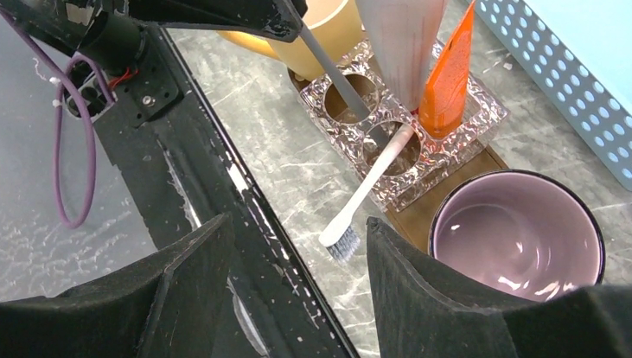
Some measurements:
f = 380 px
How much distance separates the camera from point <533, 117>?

around 12.8 inches

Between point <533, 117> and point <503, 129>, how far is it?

around 1.0 inches

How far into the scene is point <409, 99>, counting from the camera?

around 9.8 inches

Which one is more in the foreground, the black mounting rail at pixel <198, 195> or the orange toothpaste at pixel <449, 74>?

the orange toothpaste

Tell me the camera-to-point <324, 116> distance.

around 10.2 inches

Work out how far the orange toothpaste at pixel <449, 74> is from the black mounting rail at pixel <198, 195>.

around 11.2 inches

